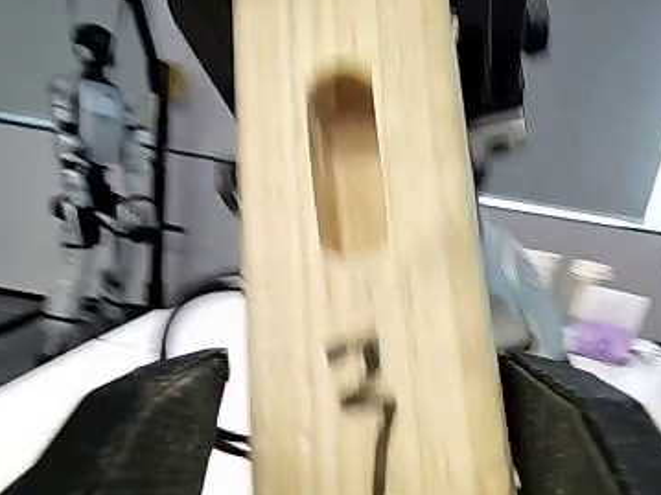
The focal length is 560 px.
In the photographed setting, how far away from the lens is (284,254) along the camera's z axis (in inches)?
3.59

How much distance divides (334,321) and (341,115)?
0.039 meters

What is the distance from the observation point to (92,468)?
0.209 ft

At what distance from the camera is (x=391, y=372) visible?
3.20 inches

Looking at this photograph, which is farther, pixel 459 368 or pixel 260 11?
pixel 260 11

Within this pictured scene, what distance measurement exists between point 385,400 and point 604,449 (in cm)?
3.1

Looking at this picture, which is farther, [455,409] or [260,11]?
[260,11]

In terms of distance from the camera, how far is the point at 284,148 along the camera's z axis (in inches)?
3.82

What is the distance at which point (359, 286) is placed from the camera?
0.086m

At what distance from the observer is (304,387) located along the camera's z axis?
8.3 centimetres

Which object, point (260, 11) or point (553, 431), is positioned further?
point (260, 11)

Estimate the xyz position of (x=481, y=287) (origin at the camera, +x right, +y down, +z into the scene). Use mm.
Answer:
(23, 6, 85)

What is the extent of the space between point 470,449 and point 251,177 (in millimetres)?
56

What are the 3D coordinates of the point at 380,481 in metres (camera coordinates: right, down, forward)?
(0.007, 0.034, 0.077)

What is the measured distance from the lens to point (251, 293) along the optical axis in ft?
0.302

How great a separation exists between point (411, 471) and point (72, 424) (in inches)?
1.82

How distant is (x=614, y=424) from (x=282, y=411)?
0.047 m

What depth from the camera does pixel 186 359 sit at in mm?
91

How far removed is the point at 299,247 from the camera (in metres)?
0.091

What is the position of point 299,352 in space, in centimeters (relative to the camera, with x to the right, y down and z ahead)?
(-0.5, 1.6, 8.5)

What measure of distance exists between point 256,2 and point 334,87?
2.0 cm
